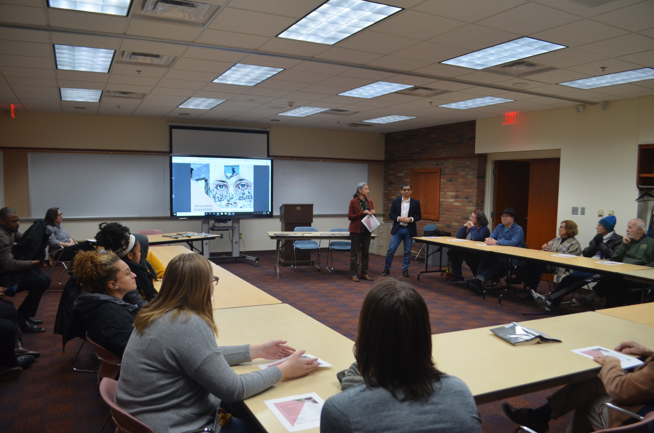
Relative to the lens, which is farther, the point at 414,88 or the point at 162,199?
the point at 162,199

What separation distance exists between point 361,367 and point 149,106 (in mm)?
7278

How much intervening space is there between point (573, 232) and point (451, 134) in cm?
359

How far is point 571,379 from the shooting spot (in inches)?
72.7

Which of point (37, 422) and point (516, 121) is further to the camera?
point (516, 121)

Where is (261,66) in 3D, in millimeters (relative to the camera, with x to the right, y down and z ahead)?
(-728, -1661, 4895)

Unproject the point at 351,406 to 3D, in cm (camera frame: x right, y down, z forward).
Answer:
(6, 45, 103)

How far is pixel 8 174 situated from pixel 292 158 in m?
5.26

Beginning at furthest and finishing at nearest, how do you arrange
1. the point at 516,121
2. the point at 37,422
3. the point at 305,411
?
1. the point at 516,121
2. the point at 37,422
3. the point at 305,411

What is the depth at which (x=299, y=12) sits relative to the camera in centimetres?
335

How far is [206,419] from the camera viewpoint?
1.58 metres

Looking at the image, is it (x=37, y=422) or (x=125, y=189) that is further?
(x=125, y=189)

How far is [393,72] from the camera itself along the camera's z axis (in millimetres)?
5020

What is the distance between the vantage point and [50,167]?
799 centimetres

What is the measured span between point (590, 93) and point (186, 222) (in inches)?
288

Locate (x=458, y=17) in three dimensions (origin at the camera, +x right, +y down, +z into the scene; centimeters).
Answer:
(100, -152, 337)

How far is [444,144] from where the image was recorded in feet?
29.5

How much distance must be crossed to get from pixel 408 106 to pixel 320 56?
9.58 feet

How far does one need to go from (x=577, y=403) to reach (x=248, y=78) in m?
4.76

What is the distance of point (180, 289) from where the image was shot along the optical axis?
1.61 meters

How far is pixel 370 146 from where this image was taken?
10.6 m

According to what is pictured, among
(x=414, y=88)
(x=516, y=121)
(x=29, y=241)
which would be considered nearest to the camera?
(x=29, y=241)

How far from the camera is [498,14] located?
10.8 feet
